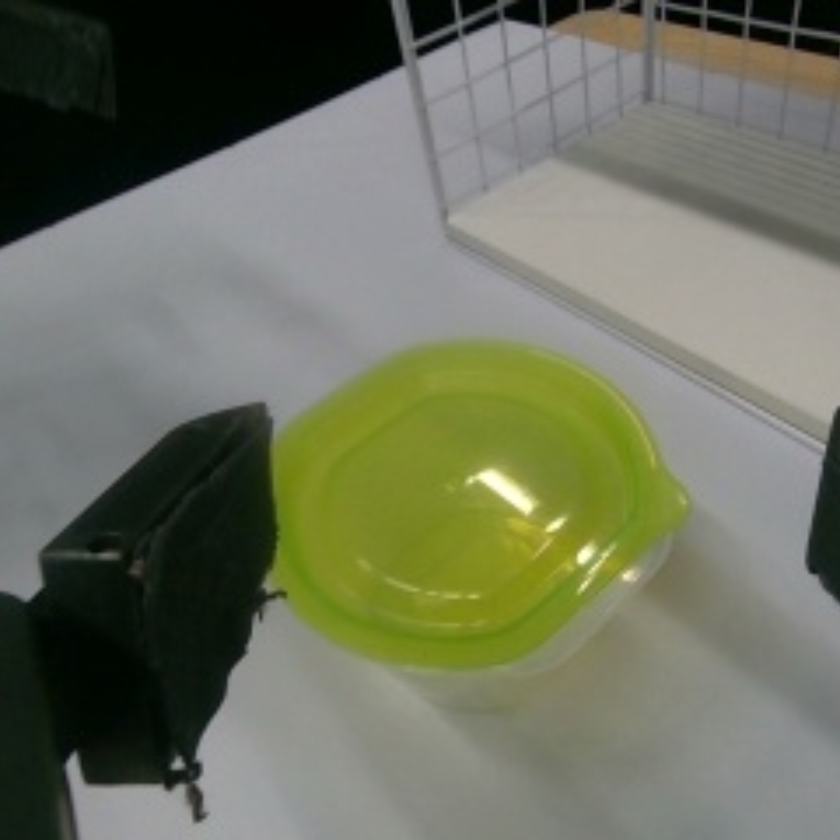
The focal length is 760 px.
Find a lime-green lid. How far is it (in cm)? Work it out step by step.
Location: (477, 488)
Edges: (302, 614), (615, 391)
Size in pixels = √((615 - 302)² + (614 - 391)²) = 384 px
Physical size ≈ 9.9 cm
Distance = focal length × physical size / size in pixels = 760 × 9.9 / 384 = 19.6 cm
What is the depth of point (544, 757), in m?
0.20
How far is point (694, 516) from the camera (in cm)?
25.2
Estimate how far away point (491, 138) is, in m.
0.46
